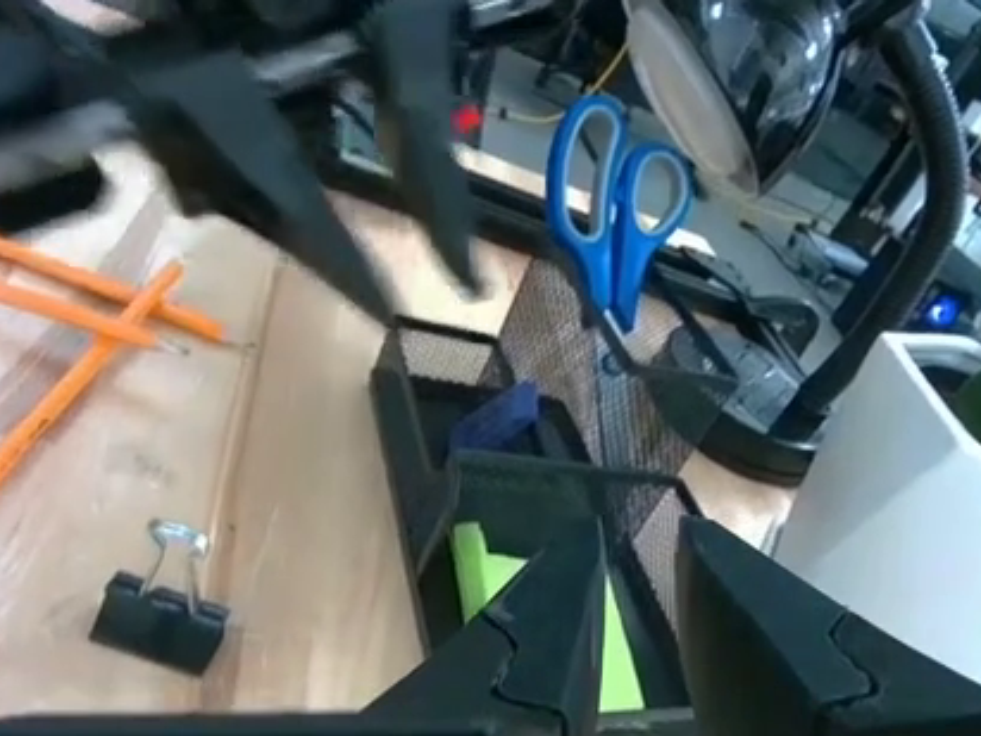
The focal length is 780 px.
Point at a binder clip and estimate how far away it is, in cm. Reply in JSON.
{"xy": [158, 622], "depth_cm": 21.5}
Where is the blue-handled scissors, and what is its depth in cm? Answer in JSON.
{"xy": [613, 251], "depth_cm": 34.4}
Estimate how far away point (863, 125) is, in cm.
433.9
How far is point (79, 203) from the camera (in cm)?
21.5
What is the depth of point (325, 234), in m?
0.195
